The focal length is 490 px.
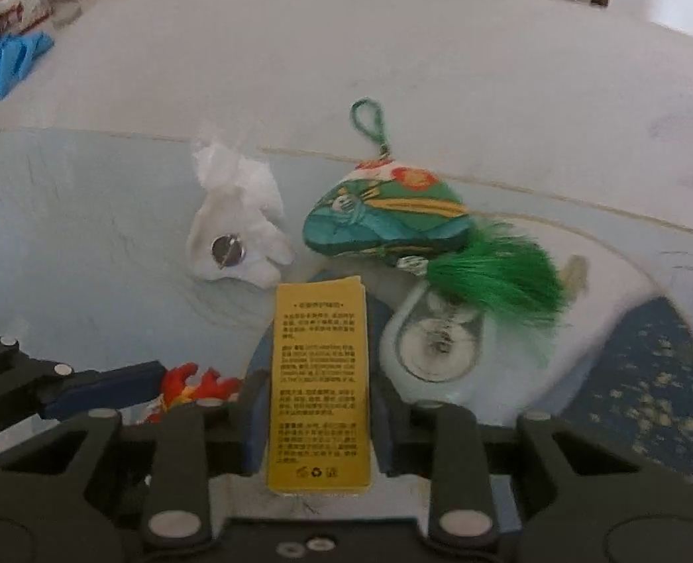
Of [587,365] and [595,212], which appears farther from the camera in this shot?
[595,212]

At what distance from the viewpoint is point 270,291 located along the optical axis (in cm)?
26.1

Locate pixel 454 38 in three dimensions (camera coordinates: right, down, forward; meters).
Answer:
(0.095, -0.209, 0.383)

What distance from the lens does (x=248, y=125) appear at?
1.125 ft

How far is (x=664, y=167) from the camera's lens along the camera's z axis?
0.283 m

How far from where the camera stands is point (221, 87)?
0.377m

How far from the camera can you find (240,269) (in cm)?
25.2

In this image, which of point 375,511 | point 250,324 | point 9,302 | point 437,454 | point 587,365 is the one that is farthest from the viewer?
point 9,302

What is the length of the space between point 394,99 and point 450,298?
179mm

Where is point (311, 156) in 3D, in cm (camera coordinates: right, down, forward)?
(-2.3, -8.2, 31.6)

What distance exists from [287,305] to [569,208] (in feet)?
0.651

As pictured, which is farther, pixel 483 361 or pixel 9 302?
pixel 9 302

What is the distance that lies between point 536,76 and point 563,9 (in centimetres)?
14.3

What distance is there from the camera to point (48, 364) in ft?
0.533

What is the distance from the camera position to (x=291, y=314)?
0.152 metres

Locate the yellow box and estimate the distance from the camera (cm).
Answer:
(320, 385), 13.8 cm

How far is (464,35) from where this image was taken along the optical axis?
38.4 centimetres

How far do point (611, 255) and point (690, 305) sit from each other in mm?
56
